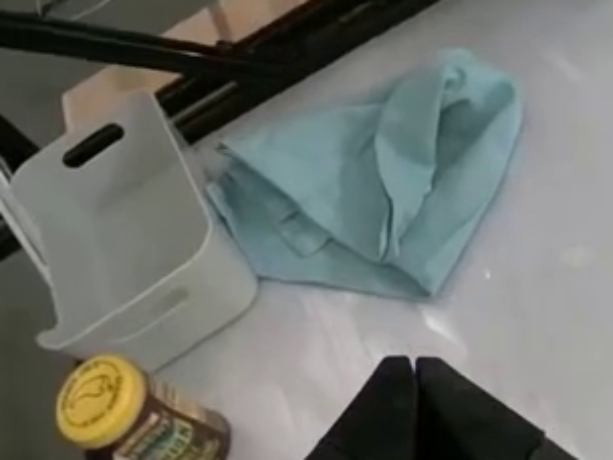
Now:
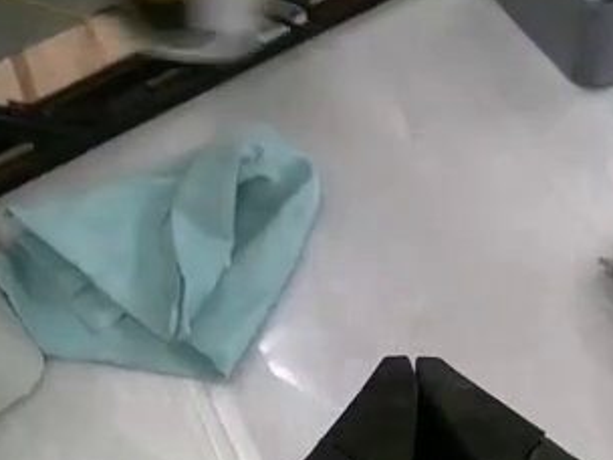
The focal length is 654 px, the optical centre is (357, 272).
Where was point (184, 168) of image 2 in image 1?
[384, 96]
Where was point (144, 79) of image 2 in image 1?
[336, 16]
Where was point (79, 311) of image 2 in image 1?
[287, 237]
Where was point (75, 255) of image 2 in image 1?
[285, 182]
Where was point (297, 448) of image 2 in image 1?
[506, 367]
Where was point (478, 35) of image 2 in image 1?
out of view
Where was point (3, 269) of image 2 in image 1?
[219, 197]
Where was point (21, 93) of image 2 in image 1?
[222, 37]
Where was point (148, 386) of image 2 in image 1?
[355, 305]
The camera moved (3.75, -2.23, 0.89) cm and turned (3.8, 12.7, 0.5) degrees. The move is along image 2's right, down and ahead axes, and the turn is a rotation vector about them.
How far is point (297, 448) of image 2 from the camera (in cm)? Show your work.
In image 1: (506, 367)
Lens distortion: small
Without the rotation = (506, 367) rotated by (-3.8, -12.7, -0.5) degrees = (360, 408)
Shift in x = 360 - 297 = 63 px
Pixels from centre = 360 - 357 = 3 px
Depth = (focal length · move right - pixels from centre · move ahead) / shift = (654 · 3.75 - 3 · 0.89) / 63 = (2452.5 - 2.67) / 63 = 2449.83 / 63 = 38.9 cm
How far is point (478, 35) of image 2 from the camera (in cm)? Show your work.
In image 1: out of view, so can't triangulate
Depth by eye ≈ 55.0 cm
